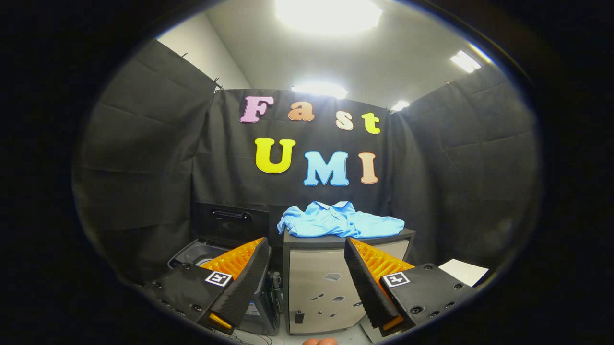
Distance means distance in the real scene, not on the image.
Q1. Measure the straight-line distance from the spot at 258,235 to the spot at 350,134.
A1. 3.8 feet

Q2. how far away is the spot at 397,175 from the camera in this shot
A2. 4.0 feet

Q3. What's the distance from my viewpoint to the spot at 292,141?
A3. 4.1 feet

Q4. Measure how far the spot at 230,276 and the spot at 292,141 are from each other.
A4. 4.1 feet

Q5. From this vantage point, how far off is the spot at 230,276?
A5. 0.2 feet

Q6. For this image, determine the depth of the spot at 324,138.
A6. 4.2 feet

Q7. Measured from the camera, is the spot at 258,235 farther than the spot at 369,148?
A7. no

